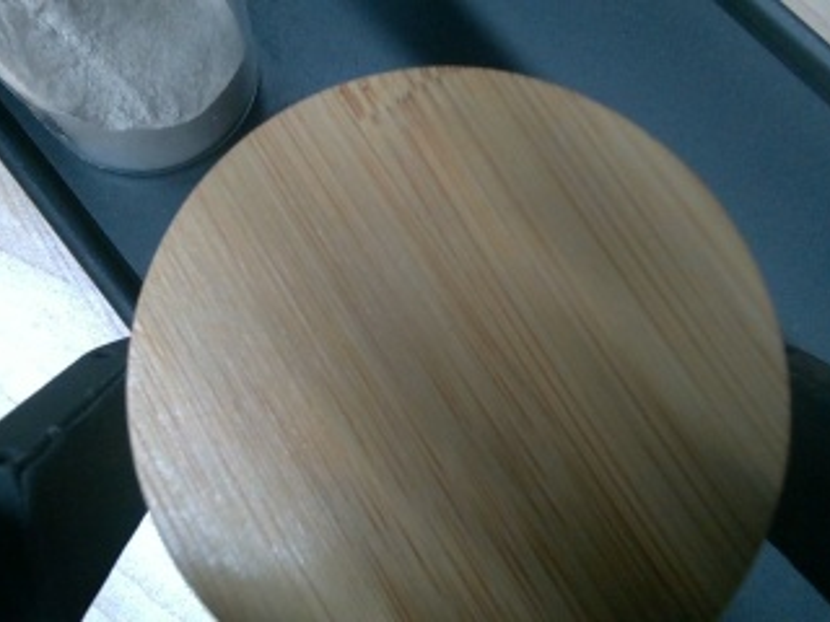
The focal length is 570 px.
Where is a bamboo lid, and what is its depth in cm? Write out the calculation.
Position in the image: (457, 351)
Opposite edges: (130, 344), (782, 344)
Span in the image = 782 - 130 = 652 px
Real span ~ 6.0 cm
Depth = focal length * real span / span in the image = 570 * 6.0 / 652 = 5.2 cm
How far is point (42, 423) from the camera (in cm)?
6.4
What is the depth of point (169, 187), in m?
0.152
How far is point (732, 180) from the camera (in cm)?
15.7
